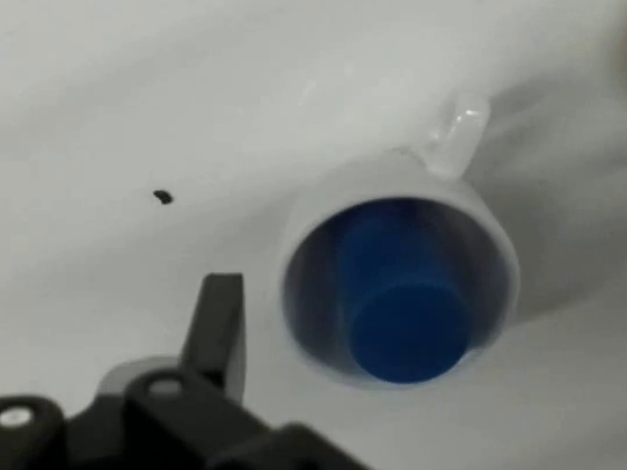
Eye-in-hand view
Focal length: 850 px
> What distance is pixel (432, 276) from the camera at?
approximately 187 mm
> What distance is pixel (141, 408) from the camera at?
approximately 112 mm
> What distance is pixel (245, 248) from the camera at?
approximately 258 mm
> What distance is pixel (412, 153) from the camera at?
approximately 240 mm
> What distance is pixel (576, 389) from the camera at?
approximately 292 mm
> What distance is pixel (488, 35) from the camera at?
approximately 226 mm
